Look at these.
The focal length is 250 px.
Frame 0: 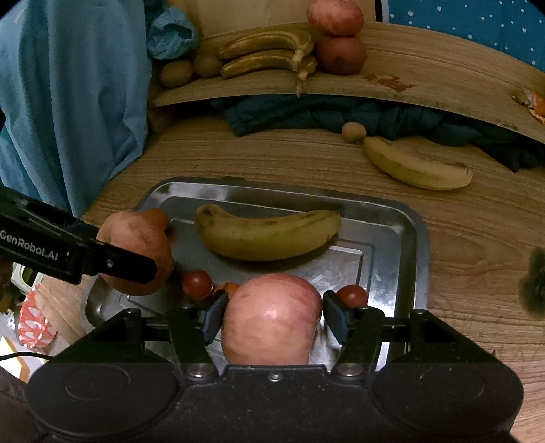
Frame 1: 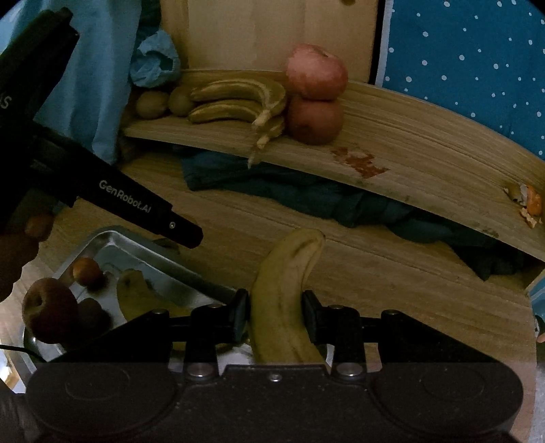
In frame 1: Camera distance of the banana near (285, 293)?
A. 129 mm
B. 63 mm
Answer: A. 129 mm
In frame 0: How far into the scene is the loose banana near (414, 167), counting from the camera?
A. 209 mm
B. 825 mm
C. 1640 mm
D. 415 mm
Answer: A. 209 mm
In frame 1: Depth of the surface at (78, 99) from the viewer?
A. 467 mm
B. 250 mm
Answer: B. 250 mm
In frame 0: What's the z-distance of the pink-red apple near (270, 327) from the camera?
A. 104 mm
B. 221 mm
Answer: A. 104 mm
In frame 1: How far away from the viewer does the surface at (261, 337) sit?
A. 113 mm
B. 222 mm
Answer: A. 113 mm
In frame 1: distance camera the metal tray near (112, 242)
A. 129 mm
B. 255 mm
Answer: B. 255 mm
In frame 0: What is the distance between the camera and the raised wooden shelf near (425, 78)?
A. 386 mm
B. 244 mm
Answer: B. 244 mm
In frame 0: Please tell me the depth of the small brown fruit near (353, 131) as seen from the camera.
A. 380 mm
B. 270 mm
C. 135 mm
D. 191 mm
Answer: B. 270 mm
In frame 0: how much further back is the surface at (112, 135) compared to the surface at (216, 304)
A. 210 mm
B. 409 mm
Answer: A. 210 mm
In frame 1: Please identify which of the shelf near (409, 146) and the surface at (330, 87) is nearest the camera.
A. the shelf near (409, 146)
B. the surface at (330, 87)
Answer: B. the surface at (330, 87)
